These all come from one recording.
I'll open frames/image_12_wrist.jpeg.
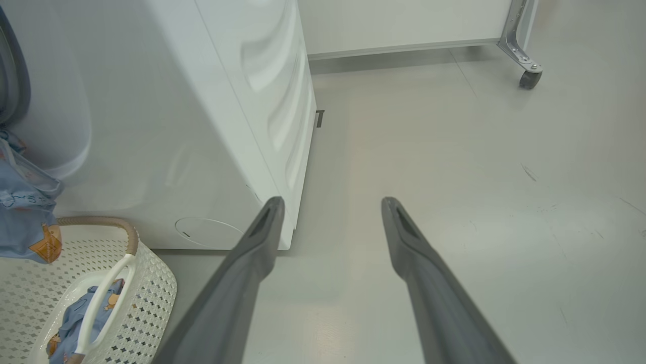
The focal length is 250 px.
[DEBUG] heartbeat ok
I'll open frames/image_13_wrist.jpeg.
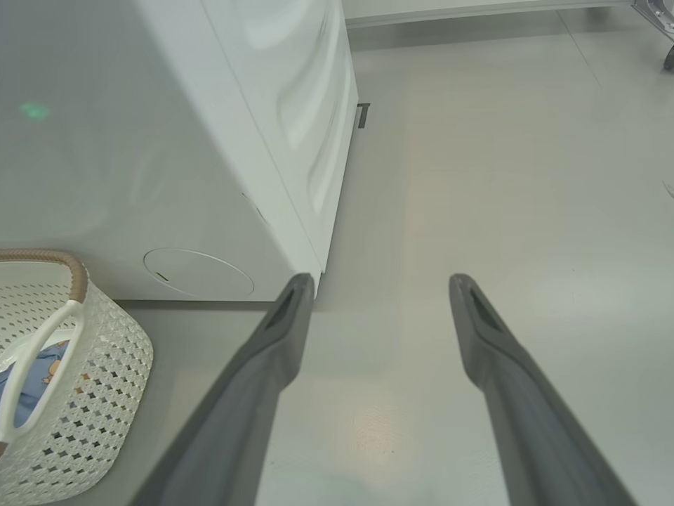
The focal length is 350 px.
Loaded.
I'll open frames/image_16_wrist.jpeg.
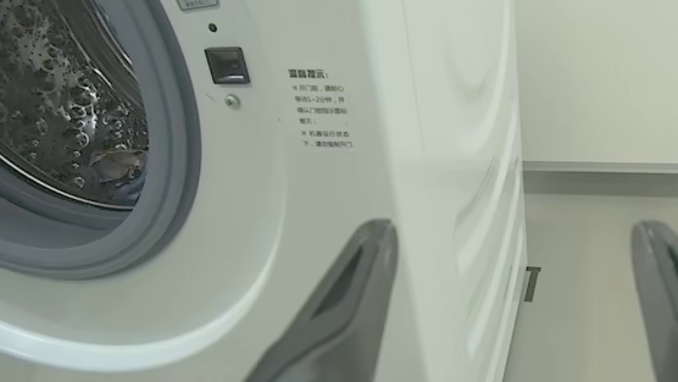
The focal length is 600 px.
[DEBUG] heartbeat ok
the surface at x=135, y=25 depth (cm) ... 39
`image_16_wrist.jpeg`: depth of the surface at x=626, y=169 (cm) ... 106
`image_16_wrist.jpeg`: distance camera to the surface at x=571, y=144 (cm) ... 107
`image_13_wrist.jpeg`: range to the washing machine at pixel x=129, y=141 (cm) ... 25
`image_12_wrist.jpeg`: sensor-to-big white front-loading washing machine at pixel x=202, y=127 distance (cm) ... 23
